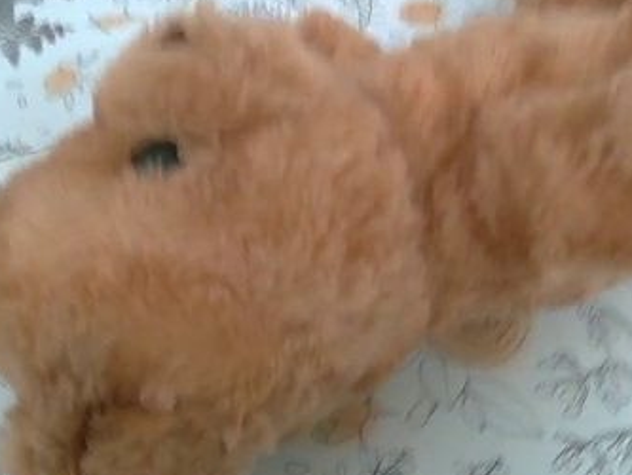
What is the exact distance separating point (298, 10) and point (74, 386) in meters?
0.238

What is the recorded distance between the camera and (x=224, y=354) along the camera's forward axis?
16.2cm

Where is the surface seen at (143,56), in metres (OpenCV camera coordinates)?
(-0.043, -0.045, 0.183)

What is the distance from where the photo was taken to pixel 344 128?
18.3 cm

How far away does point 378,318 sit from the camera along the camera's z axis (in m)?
0.180

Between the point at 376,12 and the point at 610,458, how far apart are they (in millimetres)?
219

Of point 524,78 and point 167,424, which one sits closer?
point 167,424

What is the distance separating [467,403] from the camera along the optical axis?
0.768 feet

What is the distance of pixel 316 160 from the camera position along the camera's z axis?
17.4 cm

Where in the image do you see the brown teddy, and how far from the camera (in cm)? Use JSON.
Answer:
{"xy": [371, 227], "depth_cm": 17.5}

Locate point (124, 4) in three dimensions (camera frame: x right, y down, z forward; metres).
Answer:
(-0.093, -0.113, 0.351)

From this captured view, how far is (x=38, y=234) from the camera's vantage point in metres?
0.169

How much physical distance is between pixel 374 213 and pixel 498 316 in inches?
3.72

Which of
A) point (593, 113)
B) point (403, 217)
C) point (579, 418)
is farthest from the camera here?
point (579, 418)

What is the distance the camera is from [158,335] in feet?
0.524

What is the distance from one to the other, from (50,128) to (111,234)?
156mm

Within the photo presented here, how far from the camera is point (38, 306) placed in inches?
6.42

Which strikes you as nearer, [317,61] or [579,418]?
[317,61]
